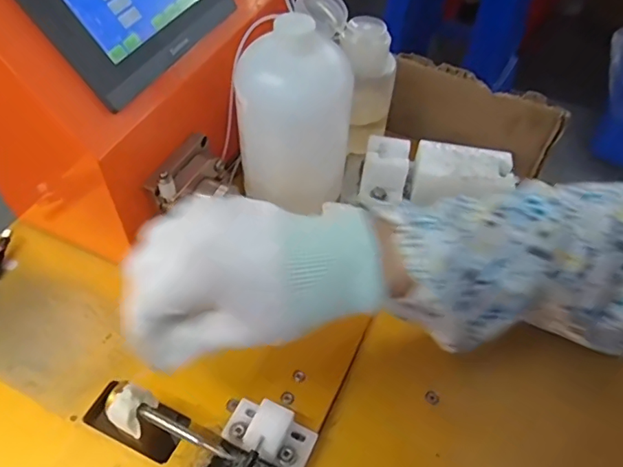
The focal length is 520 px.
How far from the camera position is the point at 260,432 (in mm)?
279

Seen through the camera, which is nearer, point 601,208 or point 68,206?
point 601,208

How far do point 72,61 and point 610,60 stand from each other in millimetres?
1441

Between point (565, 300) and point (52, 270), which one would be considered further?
point (52, 270)

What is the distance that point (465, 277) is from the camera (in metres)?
0.247

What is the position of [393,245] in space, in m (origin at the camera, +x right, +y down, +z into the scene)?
(0.038, 0.006, 0.242)

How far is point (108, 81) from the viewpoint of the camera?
0.298 metres

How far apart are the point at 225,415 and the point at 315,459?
0.199 feet

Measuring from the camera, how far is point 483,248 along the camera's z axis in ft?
0.847

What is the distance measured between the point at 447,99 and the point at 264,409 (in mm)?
324

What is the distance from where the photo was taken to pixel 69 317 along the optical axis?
1.155 feet

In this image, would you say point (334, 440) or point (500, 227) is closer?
point (500, 227)

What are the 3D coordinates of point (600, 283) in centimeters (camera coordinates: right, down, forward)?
(15.8, 2.8, 28.2)

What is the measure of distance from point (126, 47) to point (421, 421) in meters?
0.287

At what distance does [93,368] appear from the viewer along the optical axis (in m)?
0.328

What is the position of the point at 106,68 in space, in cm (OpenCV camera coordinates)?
(-11.7, -9.4, 30.0)

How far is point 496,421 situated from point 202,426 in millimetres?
180

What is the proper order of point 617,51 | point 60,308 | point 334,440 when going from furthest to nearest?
point 617,51
point 60,308
point 334,440

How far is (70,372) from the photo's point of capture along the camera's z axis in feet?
1.069

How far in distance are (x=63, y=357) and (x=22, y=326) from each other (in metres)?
0.041

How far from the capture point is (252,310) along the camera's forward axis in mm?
235

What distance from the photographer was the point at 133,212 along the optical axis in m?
0.331

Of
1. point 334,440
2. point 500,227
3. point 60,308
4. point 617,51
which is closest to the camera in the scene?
point 500,227
